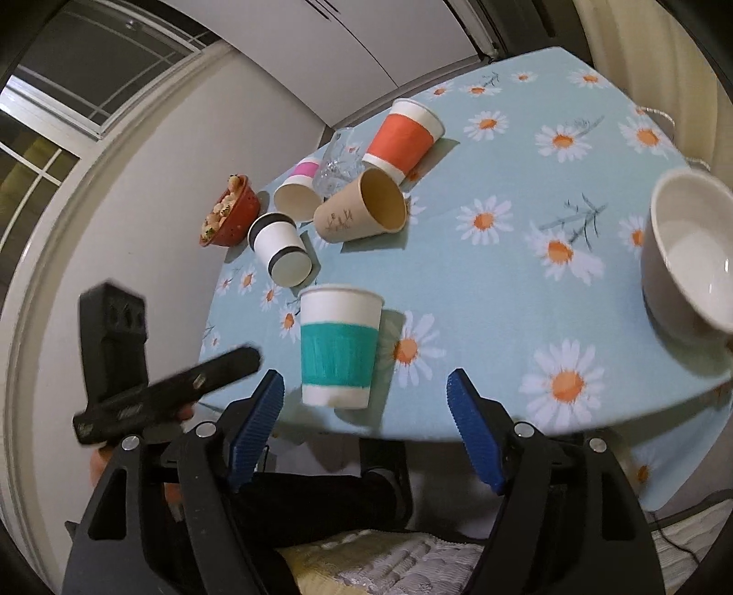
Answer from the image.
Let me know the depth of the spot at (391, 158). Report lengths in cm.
27.6cm
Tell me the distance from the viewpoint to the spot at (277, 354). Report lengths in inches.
13.4in
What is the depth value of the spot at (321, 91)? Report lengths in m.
1.264m
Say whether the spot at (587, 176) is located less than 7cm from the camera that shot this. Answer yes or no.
no
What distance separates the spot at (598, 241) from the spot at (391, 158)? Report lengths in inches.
8.7in
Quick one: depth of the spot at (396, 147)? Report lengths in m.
0.271m
